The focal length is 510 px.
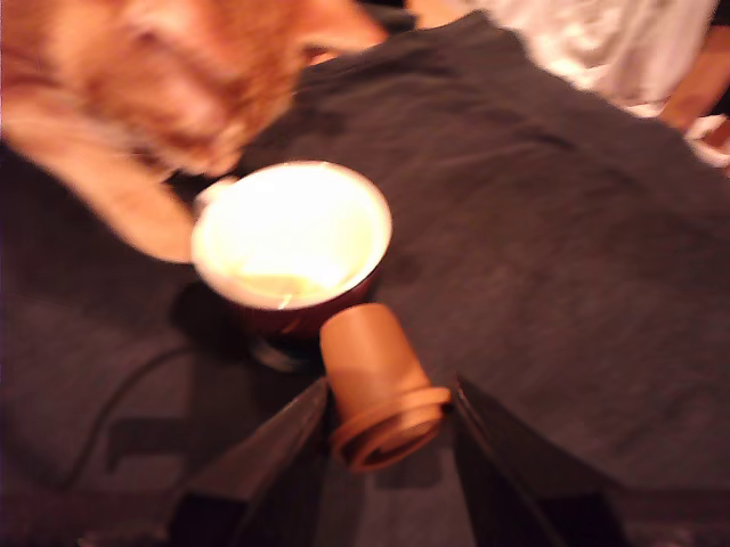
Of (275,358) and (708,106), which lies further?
(708,106)

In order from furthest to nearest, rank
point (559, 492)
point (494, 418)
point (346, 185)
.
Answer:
point (346, 185), point (494, 418), point (559, 492)

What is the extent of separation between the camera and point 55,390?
260mm

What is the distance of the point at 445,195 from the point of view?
13.31 inches

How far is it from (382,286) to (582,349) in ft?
0.371

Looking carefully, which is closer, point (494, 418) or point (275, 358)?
point (494, 418)

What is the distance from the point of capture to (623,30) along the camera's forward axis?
1.629 ft

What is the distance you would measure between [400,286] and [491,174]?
0.109 metres

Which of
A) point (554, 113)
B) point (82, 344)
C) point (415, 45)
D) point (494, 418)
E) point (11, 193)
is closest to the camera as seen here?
point (494, 418)

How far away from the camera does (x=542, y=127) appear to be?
37.5 cm

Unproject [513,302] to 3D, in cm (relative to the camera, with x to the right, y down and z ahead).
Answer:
(8.2, 1.4, 29.2)

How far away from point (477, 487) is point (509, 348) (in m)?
0.183

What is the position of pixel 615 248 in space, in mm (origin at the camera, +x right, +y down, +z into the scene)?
(150, -17, 314)

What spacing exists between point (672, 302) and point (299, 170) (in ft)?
0.718

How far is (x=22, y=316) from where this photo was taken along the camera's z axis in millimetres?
285

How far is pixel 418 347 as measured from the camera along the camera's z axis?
0.908ft

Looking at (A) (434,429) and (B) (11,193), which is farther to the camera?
(B) (11,193)

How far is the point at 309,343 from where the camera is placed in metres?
0.239

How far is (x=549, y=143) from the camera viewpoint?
0.364m

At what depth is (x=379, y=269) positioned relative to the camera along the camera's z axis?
1.005 feet

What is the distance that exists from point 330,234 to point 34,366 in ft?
0.550

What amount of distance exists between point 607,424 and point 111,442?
23.9cm

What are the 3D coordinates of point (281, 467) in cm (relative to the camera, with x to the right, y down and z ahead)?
(-1.4, 3.1, 8.5)
